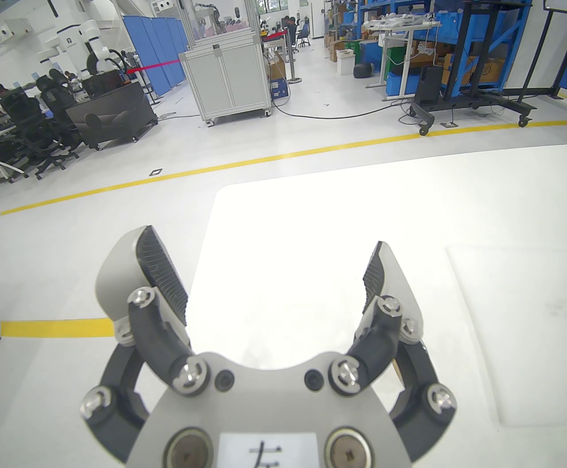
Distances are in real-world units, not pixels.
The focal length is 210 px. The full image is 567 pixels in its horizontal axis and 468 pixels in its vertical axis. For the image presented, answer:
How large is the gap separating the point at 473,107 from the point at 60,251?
392.5 centimetres

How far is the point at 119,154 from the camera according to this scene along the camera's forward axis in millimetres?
2634

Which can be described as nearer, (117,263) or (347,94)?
(117,263)

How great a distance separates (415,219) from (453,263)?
84mm

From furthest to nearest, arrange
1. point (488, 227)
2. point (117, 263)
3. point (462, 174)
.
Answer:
1. point (462, 174)
2. point (488, 227)
3. point (117, 263)

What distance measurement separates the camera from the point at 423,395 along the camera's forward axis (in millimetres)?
63

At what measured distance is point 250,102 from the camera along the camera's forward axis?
8.681 feet

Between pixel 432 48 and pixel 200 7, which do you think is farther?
pixel 200 7

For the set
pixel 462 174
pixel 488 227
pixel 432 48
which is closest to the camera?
pixel 488 227

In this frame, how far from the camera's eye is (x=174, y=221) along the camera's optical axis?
1490 mm

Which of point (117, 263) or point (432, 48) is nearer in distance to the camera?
point (117, 263)

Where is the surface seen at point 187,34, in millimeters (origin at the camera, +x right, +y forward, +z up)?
(-1004, 2264, 2263)

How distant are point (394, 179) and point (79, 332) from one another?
1.46m

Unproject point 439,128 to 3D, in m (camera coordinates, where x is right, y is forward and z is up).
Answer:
(1.478, 1.826, 0.947)

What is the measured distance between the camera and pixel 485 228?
0.938 feet

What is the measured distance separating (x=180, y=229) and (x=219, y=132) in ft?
5.46

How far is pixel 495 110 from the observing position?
6.360 feet

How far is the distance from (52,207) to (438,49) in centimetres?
437.4

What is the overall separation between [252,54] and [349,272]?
2955 millimetres

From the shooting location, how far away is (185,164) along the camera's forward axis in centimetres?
208.9

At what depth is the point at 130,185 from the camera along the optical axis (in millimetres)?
1986

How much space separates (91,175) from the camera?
7.629 feet

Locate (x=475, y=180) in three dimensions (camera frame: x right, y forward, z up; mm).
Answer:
(352, 355, 94)
